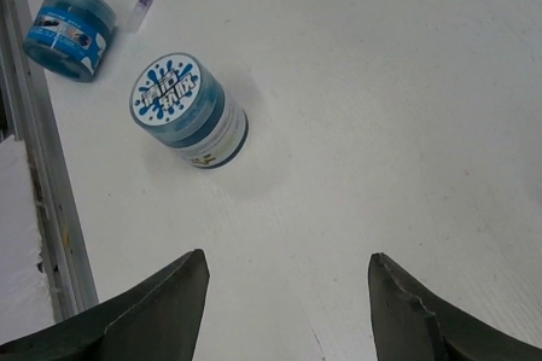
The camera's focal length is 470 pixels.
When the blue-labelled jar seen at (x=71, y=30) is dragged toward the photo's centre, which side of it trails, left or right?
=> Left
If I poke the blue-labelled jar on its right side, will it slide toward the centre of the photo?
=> No
